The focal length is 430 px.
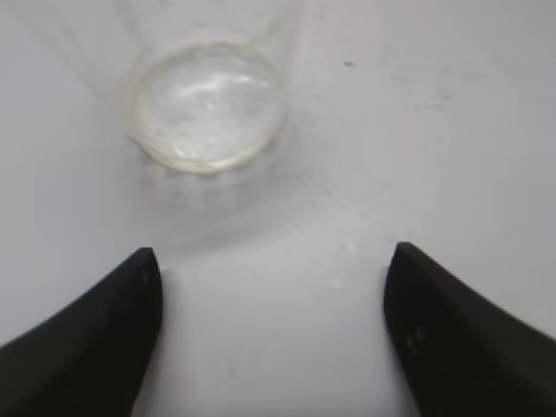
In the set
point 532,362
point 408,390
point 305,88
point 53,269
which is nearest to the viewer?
point 532,362

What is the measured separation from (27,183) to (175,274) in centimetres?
6.5

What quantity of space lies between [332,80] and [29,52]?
0.120 metres

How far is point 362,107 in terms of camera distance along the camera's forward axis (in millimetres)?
150

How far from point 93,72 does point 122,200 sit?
5.8 cm

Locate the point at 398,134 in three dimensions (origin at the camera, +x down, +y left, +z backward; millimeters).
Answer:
(-20, -40, -144)

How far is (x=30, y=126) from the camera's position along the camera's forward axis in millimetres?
156

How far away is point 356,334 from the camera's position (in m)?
0.116

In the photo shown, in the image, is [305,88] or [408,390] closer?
[408,390]

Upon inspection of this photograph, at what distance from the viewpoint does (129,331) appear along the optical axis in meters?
0.095

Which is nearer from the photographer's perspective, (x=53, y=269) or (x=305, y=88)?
(x=53, y=269)

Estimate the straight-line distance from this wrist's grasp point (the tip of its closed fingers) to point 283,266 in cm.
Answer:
0.5

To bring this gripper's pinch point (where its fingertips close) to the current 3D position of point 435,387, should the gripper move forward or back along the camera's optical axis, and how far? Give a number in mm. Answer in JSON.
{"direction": "back", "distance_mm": 27}

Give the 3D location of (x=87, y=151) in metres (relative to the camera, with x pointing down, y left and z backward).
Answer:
(-0.014, 0.068, -0.151)

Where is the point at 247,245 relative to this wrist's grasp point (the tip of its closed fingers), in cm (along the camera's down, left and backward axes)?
(-1.0, 0.9, -0.6)

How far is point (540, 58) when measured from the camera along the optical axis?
0.501 ft

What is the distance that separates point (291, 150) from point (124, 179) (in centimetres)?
5.7

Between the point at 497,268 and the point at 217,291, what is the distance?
0.079 m

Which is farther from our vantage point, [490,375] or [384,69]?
[384,69]

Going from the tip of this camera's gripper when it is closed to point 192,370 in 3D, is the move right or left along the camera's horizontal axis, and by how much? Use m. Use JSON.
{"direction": "left", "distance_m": 0.022}

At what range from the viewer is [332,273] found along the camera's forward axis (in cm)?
12.2

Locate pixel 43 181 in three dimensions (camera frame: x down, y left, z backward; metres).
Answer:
(-0.004, 0.081, -0.147)

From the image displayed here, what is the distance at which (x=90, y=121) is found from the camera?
15.6cm

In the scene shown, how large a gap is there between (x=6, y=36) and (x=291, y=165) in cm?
13.2

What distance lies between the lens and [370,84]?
153 mm

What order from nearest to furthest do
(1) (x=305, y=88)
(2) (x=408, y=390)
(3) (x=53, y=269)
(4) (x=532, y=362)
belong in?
(4) (x=532, y=362) → (2) (x=408, y=390) → (3) (x=53, y=269) → (1) (x=305, y=88)

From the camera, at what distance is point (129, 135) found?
15.3cm
